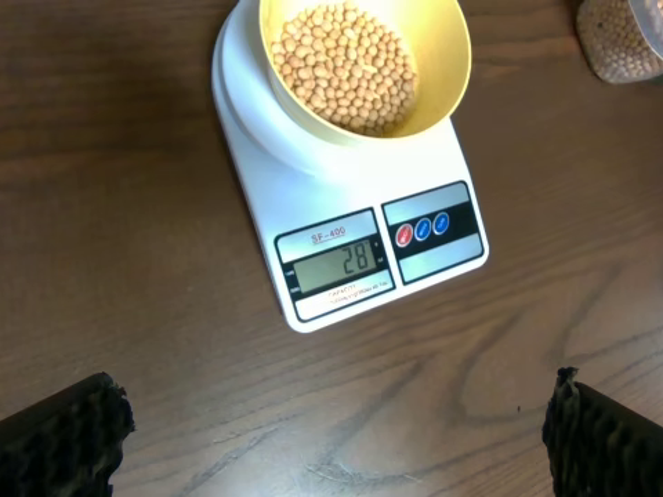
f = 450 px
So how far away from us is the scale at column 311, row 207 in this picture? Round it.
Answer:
Roughly 28cm.
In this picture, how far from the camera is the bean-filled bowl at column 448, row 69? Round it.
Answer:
It's about 26cm away.
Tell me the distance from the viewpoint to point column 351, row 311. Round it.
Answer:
The depth is 28cm.
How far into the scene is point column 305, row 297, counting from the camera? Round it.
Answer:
Roughly 27cm from the viewpoint.
